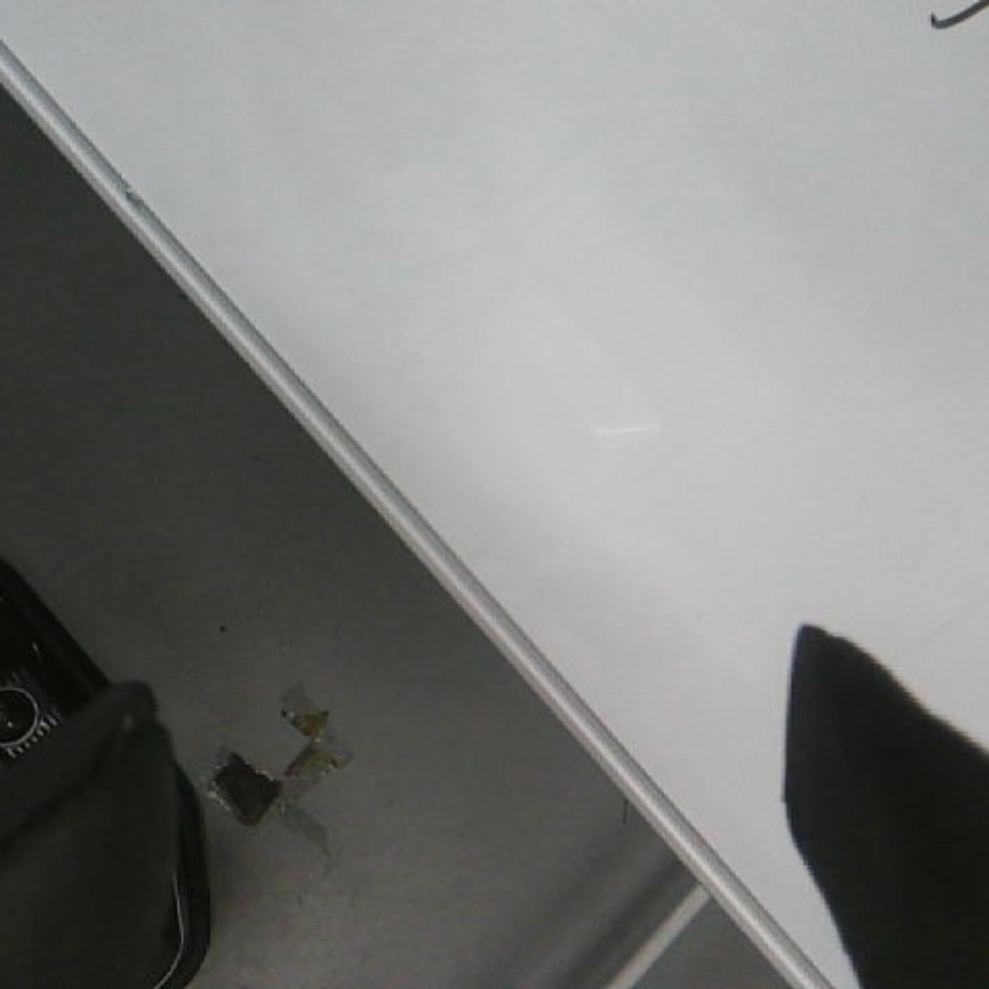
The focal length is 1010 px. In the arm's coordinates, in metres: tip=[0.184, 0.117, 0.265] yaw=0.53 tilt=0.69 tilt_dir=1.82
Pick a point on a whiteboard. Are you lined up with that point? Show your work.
Whiteboard: pixel (637, 248)
Spot straight below the gripper: (277, 787)
Offset right in the picture: about 0.095 m
Offset up in the picture: about 0.172 m
Picture right, in the arm's axes = (cos(yaw), sin(yaw)) = (cos(0.53), sin(0.53)) = (0.863, 0.506)
Picture up, in the arm's axes = (-sin(yaw), cos(yaw)) = (-0.506, 0.863)
Move = offset right * picture right + offset up * picture up = 0.095 * (0.863, 0.506) + 0.172 * (-0.506, 0.863) = (-0.005, 0.197) m
New position = tip + move = (0.184, 0.117) + (-0.005, 0.197) = (0.179, 0.314) m
Distance to move = sqrt((-0.005)^2 + 0.197^2) = 0.197 m
Lined up (within 0.02 m)? 0.197 >= 0.02, so no
